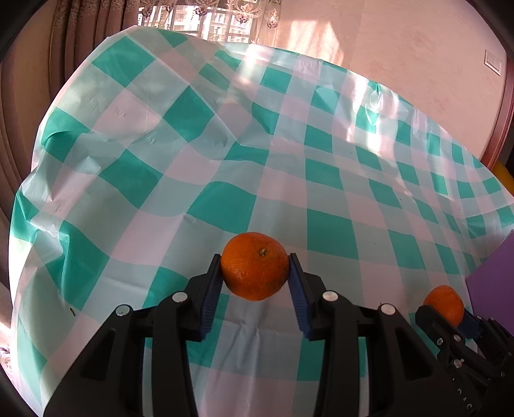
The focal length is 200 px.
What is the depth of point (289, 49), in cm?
75.3
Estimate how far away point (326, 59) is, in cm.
67.2
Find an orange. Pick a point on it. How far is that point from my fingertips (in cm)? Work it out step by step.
Where the fingertips would meet: pixel (255, 262), depth ≈ 13.1 cm
Orange: pixel (254, 261), depth ≈ 10.1 cm
Ahead = object depth - fingertip depth = 10.1 - 13.1 = -3.0 cm
Right of the fingertips ≈ -0.1 cm
Down from the fingertips ≈ -0.8 cm
Straight-line distance = sqrt(ahead^2 + right^2 + down^2) = sqrt((-3.0)^2 + (-0.1)^2 + (-0.8)^2) = 3.1 cm
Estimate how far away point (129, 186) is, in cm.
16.9
